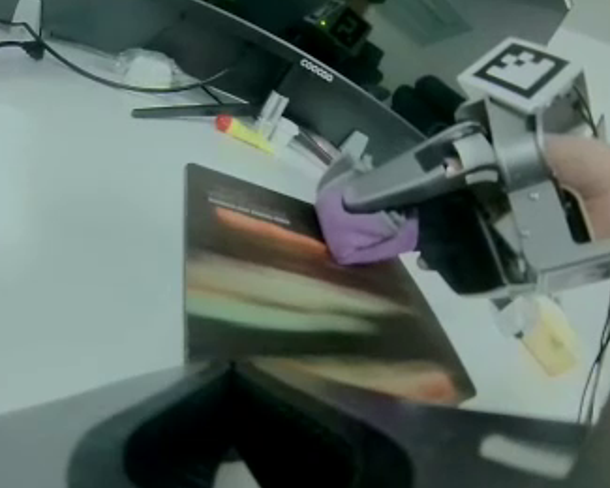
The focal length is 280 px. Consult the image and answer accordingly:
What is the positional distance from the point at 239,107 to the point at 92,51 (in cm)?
22.7

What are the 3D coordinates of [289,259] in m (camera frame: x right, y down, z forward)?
(-0.010, 0.011, 0.196)

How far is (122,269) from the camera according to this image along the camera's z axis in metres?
0.114

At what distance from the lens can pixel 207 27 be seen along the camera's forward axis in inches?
10.31

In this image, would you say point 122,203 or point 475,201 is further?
point 475,201

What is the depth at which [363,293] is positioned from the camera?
0.222 meters

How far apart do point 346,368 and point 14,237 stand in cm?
18.4

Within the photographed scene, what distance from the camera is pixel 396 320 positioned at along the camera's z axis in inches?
8.89

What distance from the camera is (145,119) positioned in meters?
0.221

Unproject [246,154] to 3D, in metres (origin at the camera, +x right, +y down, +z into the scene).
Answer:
(-0.059, -0.095, 0.287)

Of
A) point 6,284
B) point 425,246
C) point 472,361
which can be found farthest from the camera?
point 472,361

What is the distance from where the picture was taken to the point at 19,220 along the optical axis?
0.090 m

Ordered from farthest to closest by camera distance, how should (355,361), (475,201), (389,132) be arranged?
(389,132)
(475,201)
(355,361)

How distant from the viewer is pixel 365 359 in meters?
0.172

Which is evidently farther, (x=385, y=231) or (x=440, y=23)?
(x=440, y=23)

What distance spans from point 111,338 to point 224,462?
0.232 ft

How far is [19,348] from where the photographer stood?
0.065 meters

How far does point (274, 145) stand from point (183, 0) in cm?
19.9

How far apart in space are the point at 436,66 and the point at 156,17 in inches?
142.58

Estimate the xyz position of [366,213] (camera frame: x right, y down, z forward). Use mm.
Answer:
(46, -22, 214)

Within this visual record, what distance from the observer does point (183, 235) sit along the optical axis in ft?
0.499

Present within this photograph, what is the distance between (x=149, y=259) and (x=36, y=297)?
57mm
